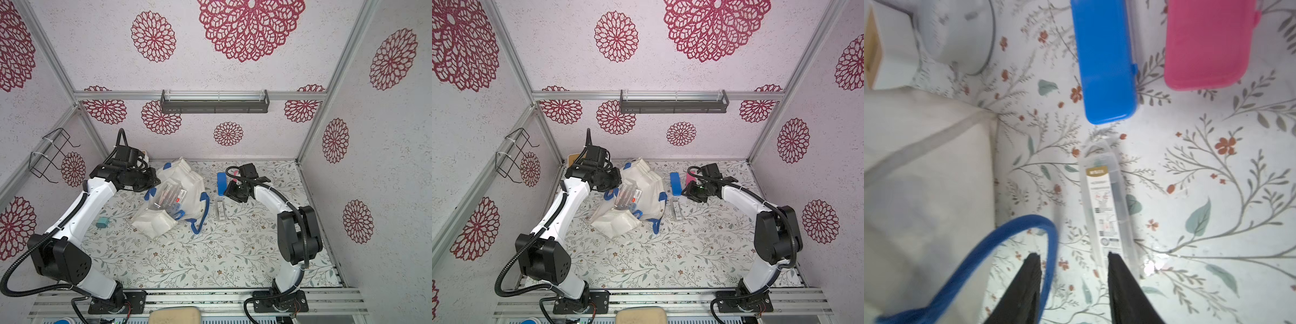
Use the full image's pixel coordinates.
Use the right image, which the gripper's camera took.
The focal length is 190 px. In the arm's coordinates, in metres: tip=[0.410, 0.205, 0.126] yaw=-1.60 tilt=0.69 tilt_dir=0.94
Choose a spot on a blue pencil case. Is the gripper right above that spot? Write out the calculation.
Blue pencil case: pixel (1107, 55)
Spot straight below the gripper: (1139, 204)
Error right in the picture ≈ -0.029 m
Error up in the picture ≈ 0.130 m
Picture right, in the arm's axes = (cos(yaw), sin(yaw)) = (cos(-1.60), sin(-1.60)) = (-0.029, -1.000)
Picture up, in the arm's axes = (-sin(yaw), cos(yaw)) = (1.000, -0.029)
Move = error right * picture right + error up * picture up = -0.029 * (-0.029, -1.000) + 0.130 * (1.000, -0.029) = (0.131, 0.025) m
Goal = tip + move = (0.410, 0.205) + (0.131, 0.025) = (0.541, 0.230) m
Distance to move = sqrt(0.131^2 + 0.025^2) = 0.133 m
Lined up (within 0.02 m)? 0.133 >= 0.02, so no
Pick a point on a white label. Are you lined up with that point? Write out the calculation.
White label: pixel (1104, 203)
Spot straight below the gripper: (1139, 204)
Error right in the picture ≈ -0.029 m
Error up in the picture ≈ 0.000 m
Picture right, in the arm's axes = (cos(yaw), sin(yaw)) = (cos(-1.60), sin(-1.60)) = (-0.029, -1.000)
Picture up, in the arm's axes = (-sin(yaw), cos(yaw)) = (1.000, -0.029)
Move = error right * picture right + error up * picture up = -0.029 * (-0.029, -1.000) + 0.000 * (1.000, -0.029) = (0.001, 0.029) m
Goal = tip + move = (0.410, 0.205) + (0.001, 0.029) = (0.411, 0.234) m
Distance to move = sqrt(0.001^2 + 0.029^2) = 0.029 m
Lined up (within 0.02 m)? 0.029 >= 0.02, so no
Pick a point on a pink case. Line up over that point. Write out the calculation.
Pink case: pixel (1210, 40)
Spot straight below the gripper: (1139, 204)
Error right in the picture ≈ 0.049 m
Error up in the picture ≈ 0.123 m
Picture right, in the arm's axes = (cos(yaw), sin(yaw)) = (cos(-1.60), sin(-1.60)) = (-0.029, -1.000)
Picture up, in the arm's axes = (-sin(yaw), cos(yaw)) = (1.000, -0.029)
Move = error right * picture right + error up * picture up = 0.049 * (-0.029, -1.000) + 0.123 * (1.000, -0.029) = (0.122, -0.053) m
Goal = tip + move = (0.410, 0.205) + (0.122, -0.053) = (0.532, 0.152) m
Distance to move = sqrt(0.122^2 + (-0.053)^2) = 0.133 m
Lined up already (within 0.02 m)? 0.133 >= 0.02, so no
